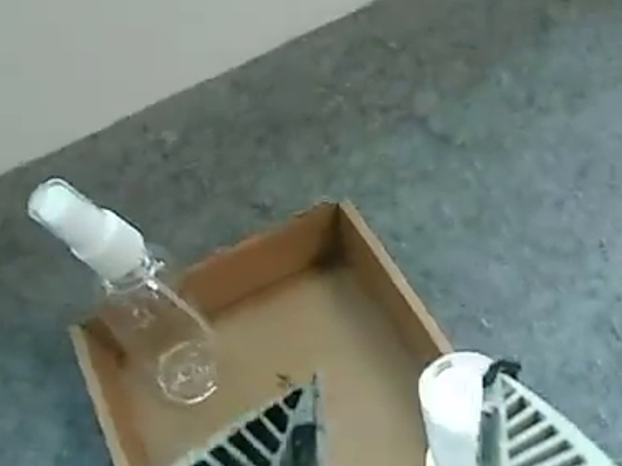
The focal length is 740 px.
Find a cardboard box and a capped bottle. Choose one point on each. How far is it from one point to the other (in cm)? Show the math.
Cardboard box: pixel (381, 298), depth ≈ 38.3 cm
Capped bottle: pixel (151, 314), depth ≈ 32.1 cm
Difference in the image plane ≈ 10.3 cm
Depth difference = 38.3 - 32.1 = 6.2 cm
Straight-line distance = √(difference in the image plane² + depth difference²) = √(10.3² + 6.2²) = 12.0 cm
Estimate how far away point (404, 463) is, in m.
0.350
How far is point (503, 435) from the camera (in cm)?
10.7
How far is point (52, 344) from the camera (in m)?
0.408
